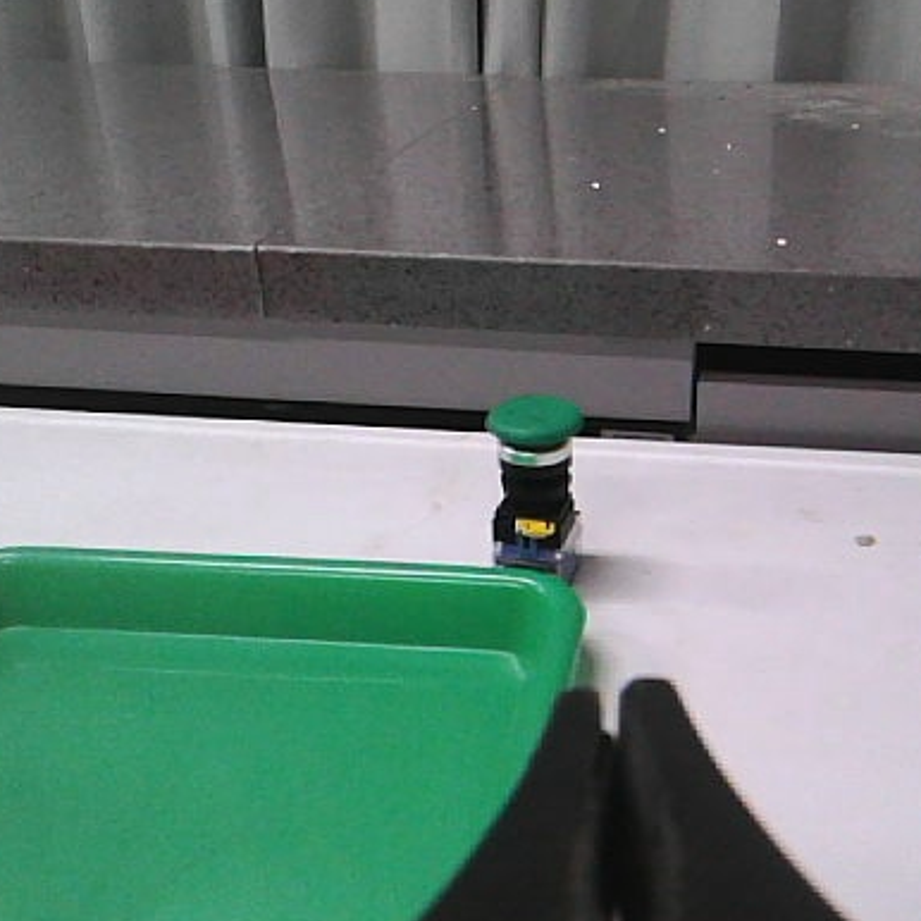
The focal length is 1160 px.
[INFO] the green button at column 530, row 421 from gripper fingertips: 34 cm
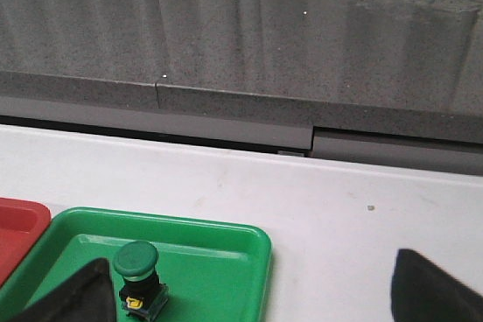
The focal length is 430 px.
[INFO] the green button at column 136, row 259 from gripper fingertips: 28 cm
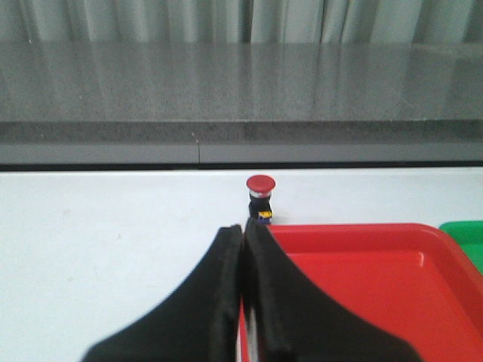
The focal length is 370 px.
[INFO] the red button at column 262, row 184 from gripper fingertips: 37 cm
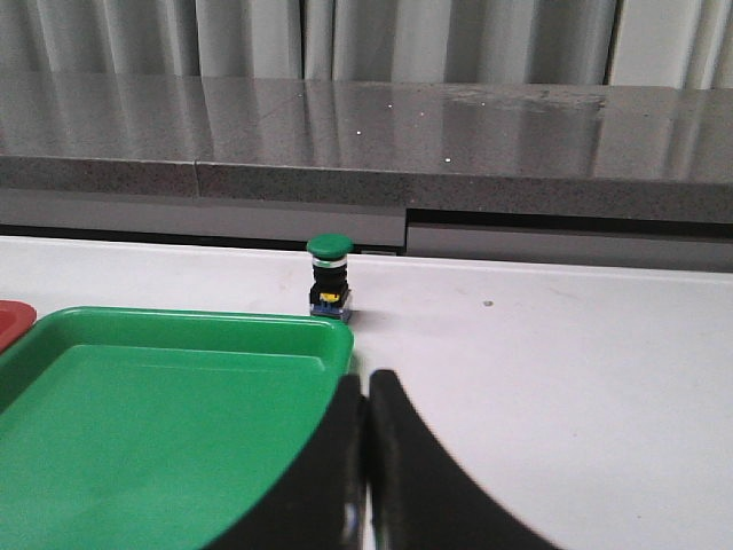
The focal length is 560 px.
[INFO] the red tray at column 16, row 314 from gripper fingertips: 42 cm
